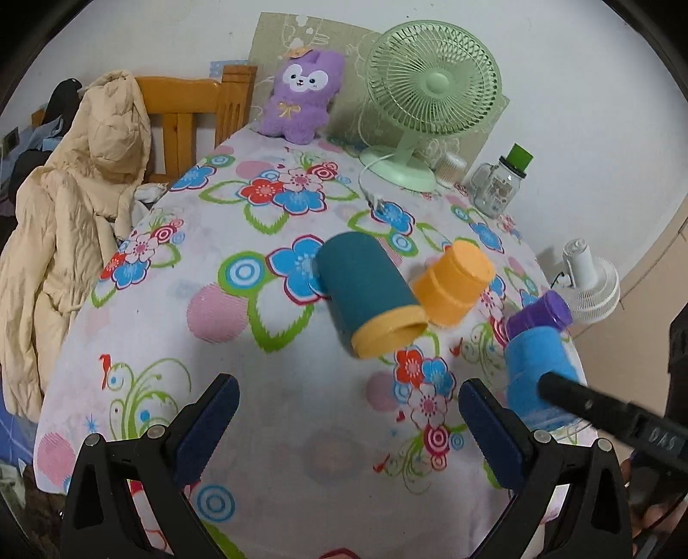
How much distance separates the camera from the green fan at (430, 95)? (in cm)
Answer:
29.2 cm
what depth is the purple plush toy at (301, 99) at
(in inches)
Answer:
15.4 in
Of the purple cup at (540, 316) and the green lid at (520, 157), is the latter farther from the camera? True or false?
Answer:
true
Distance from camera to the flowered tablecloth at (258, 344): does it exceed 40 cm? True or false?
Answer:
false
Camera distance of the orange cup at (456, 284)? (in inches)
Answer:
9.0 in
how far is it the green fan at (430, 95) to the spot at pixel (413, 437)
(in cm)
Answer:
43.5 cm
